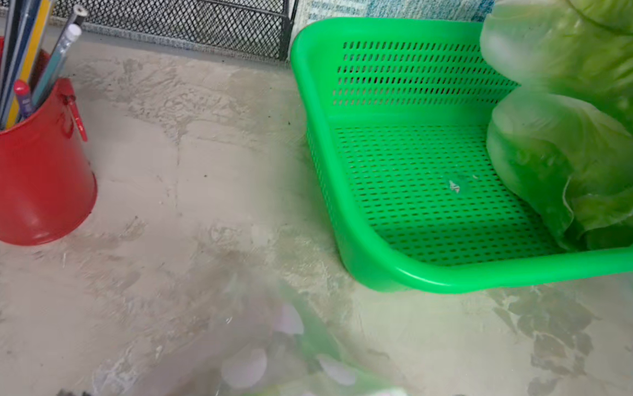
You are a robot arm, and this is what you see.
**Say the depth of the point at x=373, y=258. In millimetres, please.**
224 mm.

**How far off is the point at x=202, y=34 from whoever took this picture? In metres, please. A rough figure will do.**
0.43 m.

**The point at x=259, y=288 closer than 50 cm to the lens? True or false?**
True.

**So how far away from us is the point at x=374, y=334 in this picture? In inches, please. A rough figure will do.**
12 in.

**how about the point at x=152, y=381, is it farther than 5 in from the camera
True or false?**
True.

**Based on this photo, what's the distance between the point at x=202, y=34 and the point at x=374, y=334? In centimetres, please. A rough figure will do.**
36 cm.

